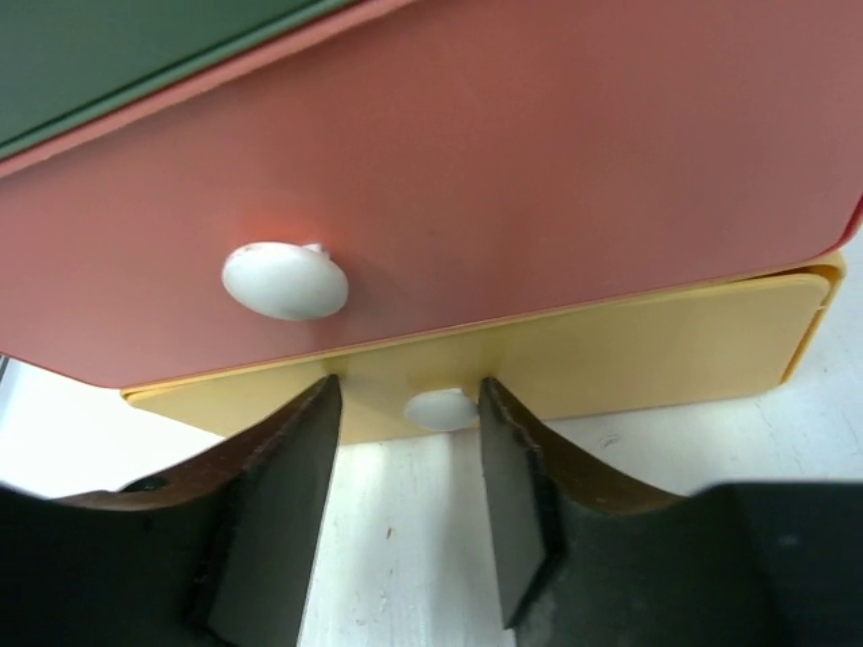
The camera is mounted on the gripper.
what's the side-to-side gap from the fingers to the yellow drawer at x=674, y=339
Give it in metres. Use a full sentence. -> Lining my fingers up with the yellow drawer at x=674, y=339 takes a sideways move of 0.060 m right.
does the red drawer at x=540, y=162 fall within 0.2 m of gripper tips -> yes
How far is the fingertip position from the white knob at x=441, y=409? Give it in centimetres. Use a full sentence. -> Measured from the fingertips, the white knob at x=441, y=409 is 1.0 cm away.
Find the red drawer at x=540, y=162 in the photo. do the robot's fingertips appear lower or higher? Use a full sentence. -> In the photo, the robot's fingertips appear lower than the red drawer at x=540, y=162.
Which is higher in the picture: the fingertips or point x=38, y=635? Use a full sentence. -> The fingertips are higher in the picture.
